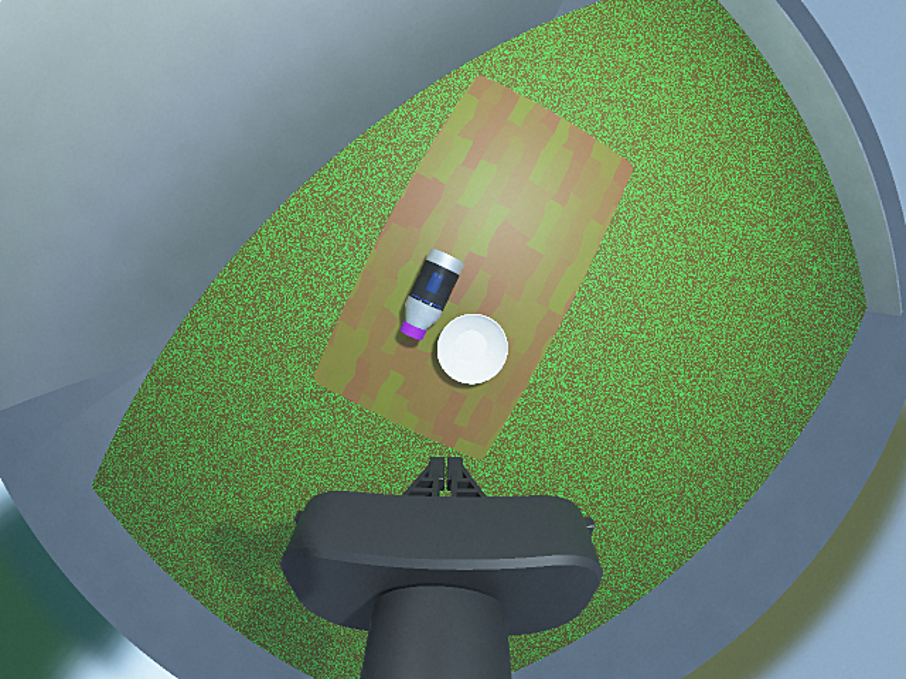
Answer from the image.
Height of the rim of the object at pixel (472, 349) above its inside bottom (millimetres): 23
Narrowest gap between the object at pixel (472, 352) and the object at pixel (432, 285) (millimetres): 12
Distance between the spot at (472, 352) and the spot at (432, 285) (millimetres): 109
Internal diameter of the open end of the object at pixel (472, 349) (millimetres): 85
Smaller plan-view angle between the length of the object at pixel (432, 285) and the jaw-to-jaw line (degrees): 65
